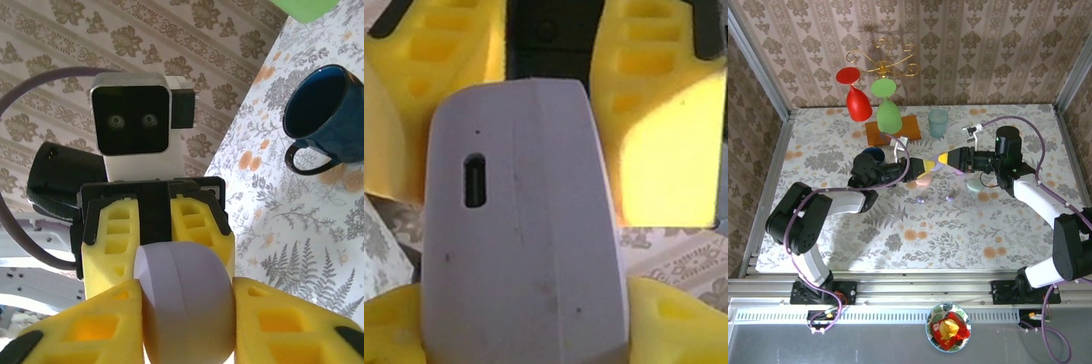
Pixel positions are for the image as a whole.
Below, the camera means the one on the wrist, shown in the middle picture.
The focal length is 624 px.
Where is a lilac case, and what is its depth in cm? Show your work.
Position in the image: (517, 236)
Edge pixels: (422, 278), (625, 278)
Apparent size = 625 − 422 = 203 px
Actual size ≈ 2.4 cm
Distance from the camera = focal length × actual size ÷ apparent size = 624 × 2.4 ÷ 203 = 7.4 cm
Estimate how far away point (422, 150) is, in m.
0.105
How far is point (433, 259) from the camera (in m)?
0.076
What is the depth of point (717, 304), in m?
0.780
